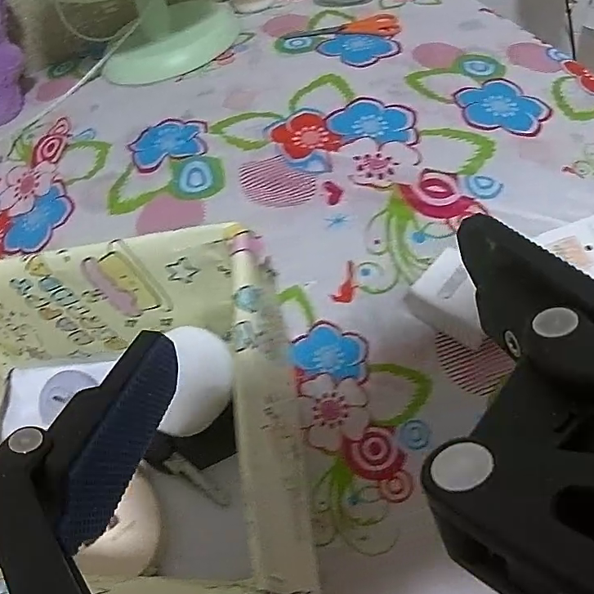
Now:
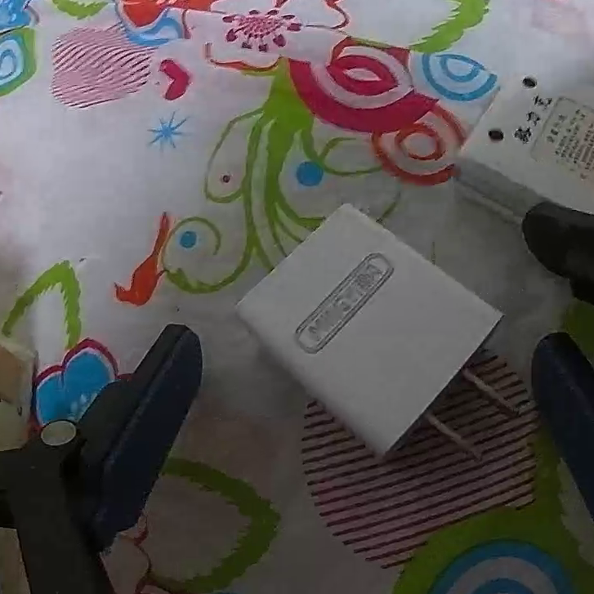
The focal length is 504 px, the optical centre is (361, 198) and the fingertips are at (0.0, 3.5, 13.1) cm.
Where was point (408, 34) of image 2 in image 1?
[455, 165]
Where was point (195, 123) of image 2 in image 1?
[352, 217]
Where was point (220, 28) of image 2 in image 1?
[351, 163]
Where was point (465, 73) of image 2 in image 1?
[487, 185]
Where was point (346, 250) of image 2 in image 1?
[451, 263]
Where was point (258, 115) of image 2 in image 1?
[387, 212]
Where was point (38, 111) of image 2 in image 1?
[242, 209]
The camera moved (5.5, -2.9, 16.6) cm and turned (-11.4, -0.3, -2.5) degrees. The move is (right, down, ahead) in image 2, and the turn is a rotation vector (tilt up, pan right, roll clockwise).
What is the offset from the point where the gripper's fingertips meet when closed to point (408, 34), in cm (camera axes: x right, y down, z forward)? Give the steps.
Same point in image 1: (455, 165)
Lens distortion: small
Without the rotation = (455, 165) rotated by (11.4, 0.3, 2.5) degrees = (465, 66)
Disparity in x = 465 - 408 = 57 px
Pixels from centre = 465 - 361 = 104 px
Depth = (focal length * move right - pixels from centre * move ahead) / disparity = (504 * 5.5 - 104 * 16.6) / 57 = (2772 - 1726.4) / 57 = 1045.6 / 57 = 18.3 cm
Right of the camera ~ 1.8 cm
Down from the camera ~ -6.2 cm
From the fingertips = (right, down, depth) - fingertips = (1.8, -6.2, 18.3) - (0.0, 3.5, 13.1) = (1.8, -9.7, 5.2) cm
Would the fingertips close on that exact spot? no
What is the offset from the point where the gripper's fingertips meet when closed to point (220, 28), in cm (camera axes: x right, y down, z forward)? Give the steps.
Same point in image 1: (351, 163)
Lens distortion: too large to triangulate
Estimated depth ~ 19.6 cm
Right of the camera ~ -5.9 cm
Down from the camera ~ -7.1 cm
From the fingertips = (right, down, depth) - fingertips = (-5.9, -7.1, 19.6) - (0.0, 3.5, 13.1) = (-5.9, -10.6, 6.5) cm
Would the fingertips close on that exact spot? no
